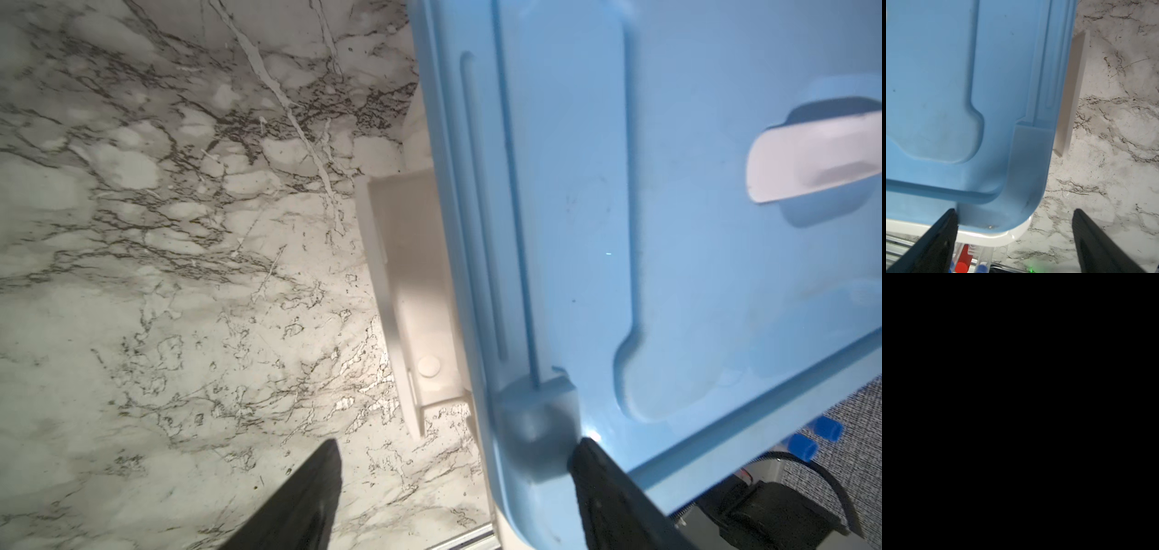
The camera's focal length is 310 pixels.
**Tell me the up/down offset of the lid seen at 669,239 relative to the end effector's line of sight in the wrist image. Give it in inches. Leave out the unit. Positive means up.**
2.2

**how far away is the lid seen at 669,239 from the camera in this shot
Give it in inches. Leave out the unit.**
3.9

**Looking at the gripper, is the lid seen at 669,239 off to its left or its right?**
right

